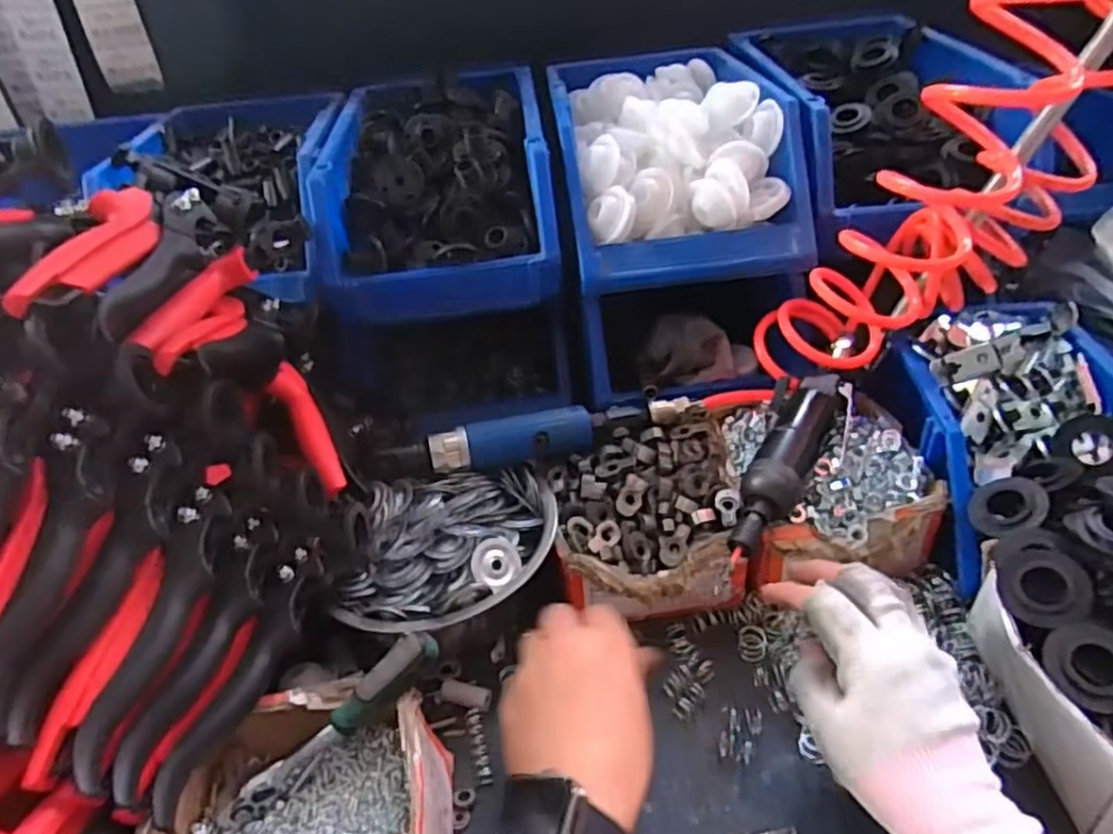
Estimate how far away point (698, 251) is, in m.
0.610
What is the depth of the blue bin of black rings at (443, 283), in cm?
67.7
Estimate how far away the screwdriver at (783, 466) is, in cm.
50.0
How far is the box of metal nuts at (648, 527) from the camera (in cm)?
53.2
